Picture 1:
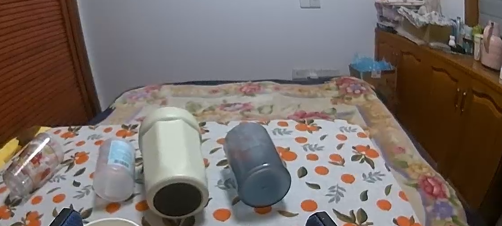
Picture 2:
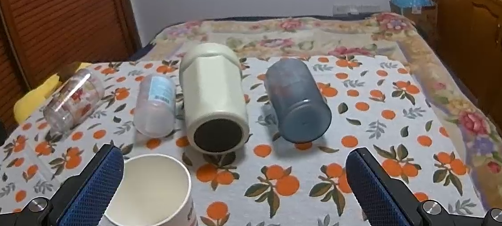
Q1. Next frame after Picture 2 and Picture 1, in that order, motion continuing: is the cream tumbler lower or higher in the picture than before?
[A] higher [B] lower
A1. B

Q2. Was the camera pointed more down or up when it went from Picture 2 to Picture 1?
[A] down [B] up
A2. B

